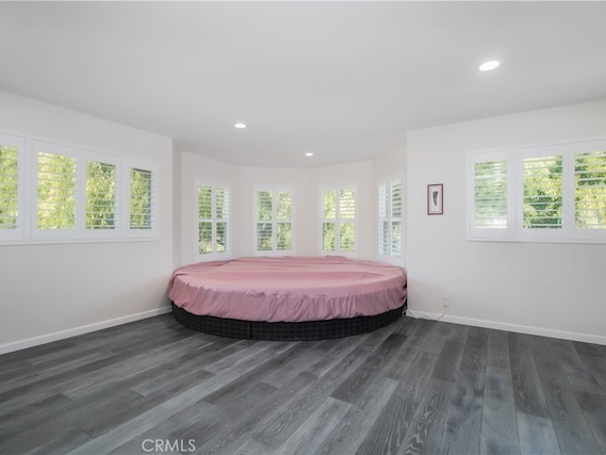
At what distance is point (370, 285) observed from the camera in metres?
3.46

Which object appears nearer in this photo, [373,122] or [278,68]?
[278,68]

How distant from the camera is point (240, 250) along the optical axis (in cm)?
588

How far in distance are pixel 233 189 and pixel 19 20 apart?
13.3 feet

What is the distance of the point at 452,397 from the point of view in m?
2.09

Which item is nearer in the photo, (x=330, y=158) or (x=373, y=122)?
(x=373, y=122)

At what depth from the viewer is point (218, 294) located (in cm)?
327

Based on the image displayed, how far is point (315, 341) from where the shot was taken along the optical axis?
3.15 meters

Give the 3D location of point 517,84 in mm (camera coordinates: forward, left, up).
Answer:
(2660, -1874, 1254)

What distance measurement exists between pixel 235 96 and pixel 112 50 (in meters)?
1.03

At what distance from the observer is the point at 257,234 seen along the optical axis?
5.99 m

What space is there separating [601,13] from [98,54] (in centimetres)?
326

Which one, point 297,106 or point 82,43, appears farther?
point 297,106

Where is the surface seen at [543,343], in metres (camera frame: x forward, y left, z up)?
(3.07, -2.43, -1.17)

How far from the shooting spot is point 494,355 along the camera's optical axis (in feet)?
9.13

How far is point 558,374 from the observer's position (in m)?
2.44

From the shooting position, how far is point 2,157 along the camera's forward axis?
2.63m

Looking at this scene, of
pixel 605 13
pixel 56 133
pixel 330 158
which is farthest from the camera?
pixel 330 158

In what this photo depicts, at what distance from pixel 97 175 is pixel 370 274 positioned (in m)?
3.53

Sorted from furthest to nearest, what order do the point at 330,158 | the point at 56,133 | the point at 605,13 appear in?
the point at 330,158, the point at 56,133, the point at 605,13

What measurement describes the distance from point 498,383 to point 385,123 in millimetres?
2775

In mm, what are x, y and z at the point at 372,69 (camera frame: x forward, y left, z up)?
(2349, -541, 1243)

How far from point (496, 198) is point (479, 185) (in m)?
0.23
